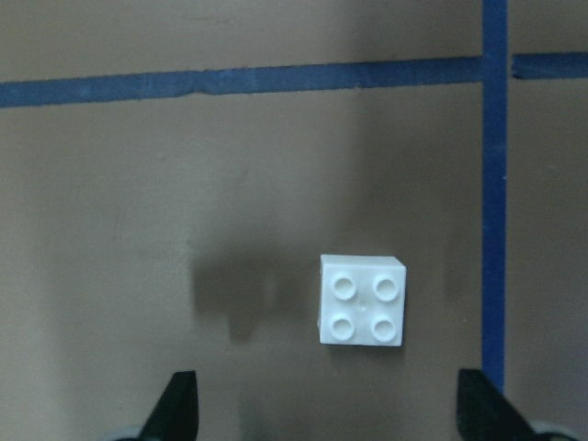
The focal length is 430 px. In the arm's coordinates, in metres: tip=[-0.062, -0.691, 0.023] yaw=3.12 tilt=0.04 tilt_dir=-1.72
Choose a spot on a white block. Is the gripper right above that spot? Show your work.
White block: at (362, 291)
Where the gripper would land: (324, 347)
Offset right in the picture ≈ 0.014 m
Offset up in the picture ≈ 0.029 m
Picture right, in the arm's axes = (cos(yaw), sin(yaw)) = (cos(3.12), sin(3.12)) = (-1.000, 0.022)
Picture up, in the arm's axes = (-sin(yaw), cos(yaw)) = (-0.022, -1.000)
Move = offset right × picture right + offset up × picture up = 0.014 × (-1.000, 0.022) + 0.029 × (-0.022, -1.000) = (-0.015, -0.029) m
Target = tip + move = (-0.062, -0.691) + (-0.015, -0.029) = (-0.077, -0.720) m
Distance to move = √((-0.015)² + (-0.029)²) = 0.033 m
Lined up (within 0.02 m)? 0.033 ≥ 0.02, so no
